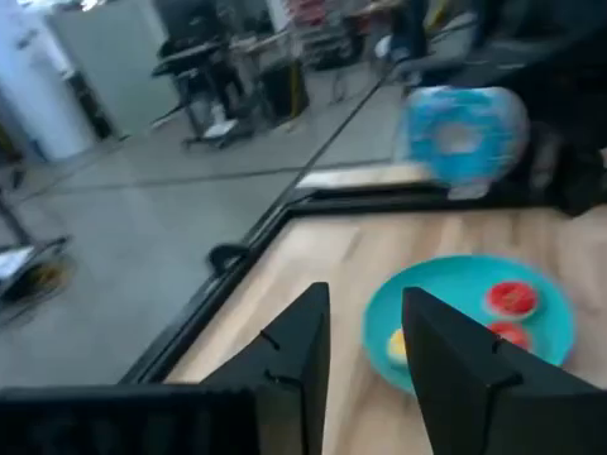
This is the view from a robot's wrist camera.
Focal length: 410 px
The red-frosted donut @ column 511, row 296 measures five centimetres across.
Of the red-frosted donut @ column 511, row 296 and the teal plate, the one sitting further away is the teal plate.
